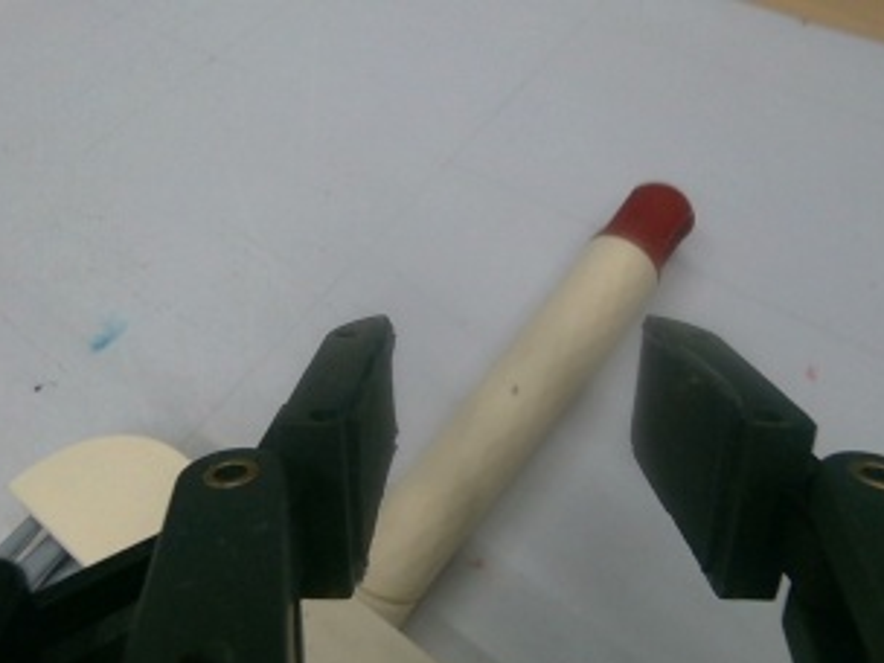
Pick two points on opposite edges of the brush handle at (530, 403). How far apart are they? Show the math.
Real span ≈ 2.1 cm
Endpoints: (490, 373), (554, 422)
Span in pixels = √((554 - 490)² + (422 - 373)²) = 81 px
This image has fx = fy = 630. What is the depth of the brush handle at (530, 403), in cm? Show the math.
Depth = focal length · real span / span in pixels = 630 · 2.1 / 81 = 16.3 cm
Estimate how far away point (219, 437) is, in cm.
17.2
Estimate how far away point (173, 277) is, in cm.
20.2
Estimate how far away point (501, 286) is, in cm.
19.7
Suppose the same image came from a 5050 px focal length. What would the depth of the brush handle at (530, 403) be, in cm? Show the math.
Depth = focal length · real span / span in pixels = 5050 · 2.1 / 81 = 130.9 cm
